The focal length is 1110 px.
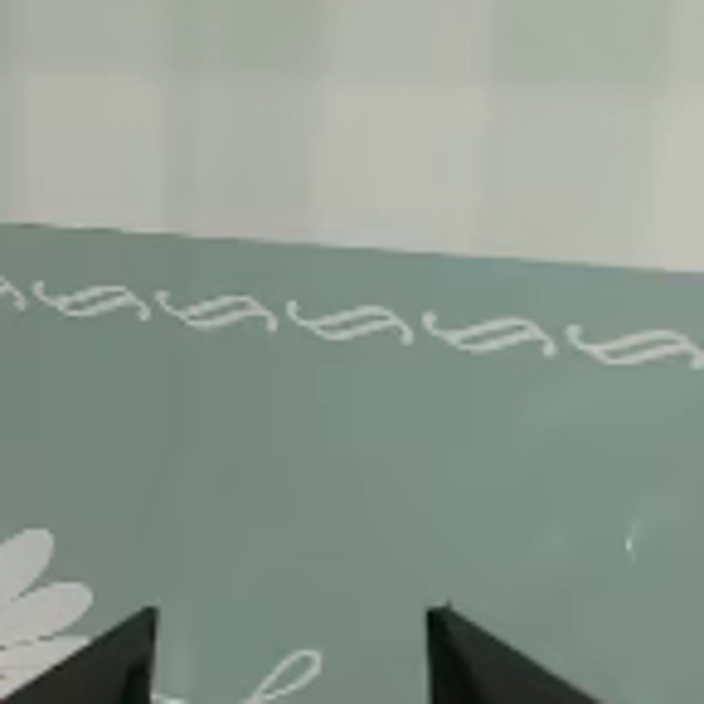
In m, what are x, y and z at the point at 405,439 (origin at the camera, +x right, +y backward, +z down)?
(0.014, -0.297, 0.023)

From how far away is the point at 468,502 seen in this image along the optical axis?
29.7 cm

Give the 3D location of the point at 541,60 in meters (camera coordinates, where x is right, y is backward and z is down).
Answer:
(0.045, -0.272, -0.069)

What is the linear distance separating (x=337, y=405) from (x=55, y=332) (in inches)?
3.24

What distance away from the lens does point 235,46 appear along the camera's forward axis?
284mm

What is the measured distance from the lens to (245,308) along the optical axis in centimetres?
29.8

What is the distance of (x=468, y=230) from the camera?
0.28 meters

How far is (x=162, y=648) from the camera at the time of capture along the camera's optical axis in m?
0.32

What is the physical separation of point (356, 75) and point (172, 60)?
0.05 m

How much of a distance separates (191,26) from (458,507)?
0.14 m

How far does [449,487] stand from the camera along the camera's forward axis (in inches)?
11.69

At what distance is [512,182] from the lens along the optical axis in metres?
0.28

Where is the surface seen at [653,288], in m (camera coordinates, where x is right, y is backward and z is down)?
(0.073, -0.279, -0.015)

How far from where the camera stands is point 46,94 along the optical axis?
295 millimetres

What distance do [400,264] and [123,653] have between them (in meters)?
0.15

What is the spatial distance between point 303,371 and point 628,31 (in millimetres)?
114

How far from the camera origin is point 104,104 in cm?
29.3

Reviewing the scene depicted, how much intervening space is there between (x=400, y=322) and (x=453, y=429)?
3.2 centimetres
